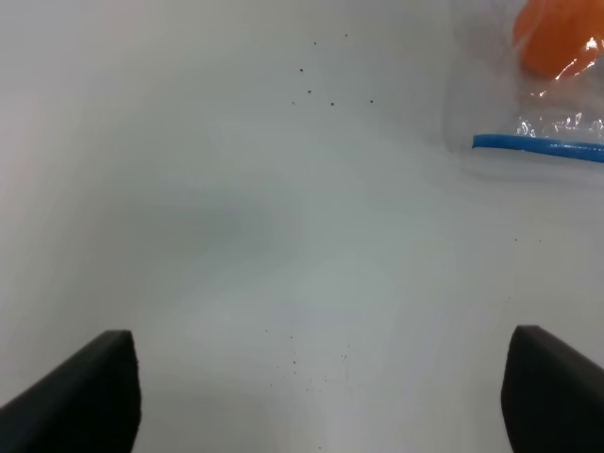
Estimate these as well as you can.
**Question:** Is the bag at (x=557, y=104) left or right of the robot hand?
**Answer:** right

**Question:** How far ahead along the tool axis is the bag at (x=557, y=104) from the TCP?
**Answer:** 39.3 cm

